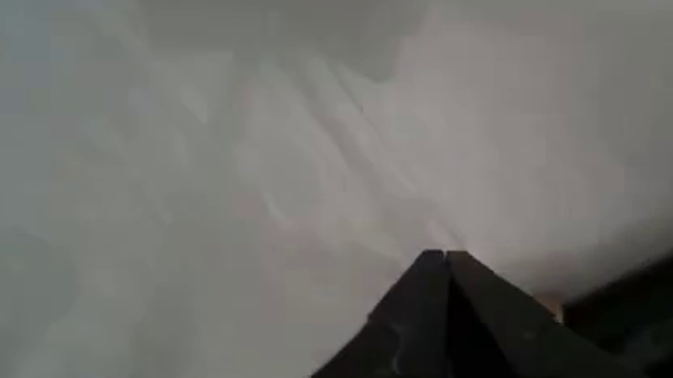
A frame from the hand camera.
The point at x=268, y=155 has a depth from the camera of 159 millimetres.
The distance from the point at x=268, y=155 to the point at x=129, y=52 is 45 millimetres.
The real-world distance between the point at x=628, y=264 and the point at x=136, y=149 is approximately 171 millimetres.
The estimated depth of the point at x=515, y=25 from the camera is 136 millimetres.
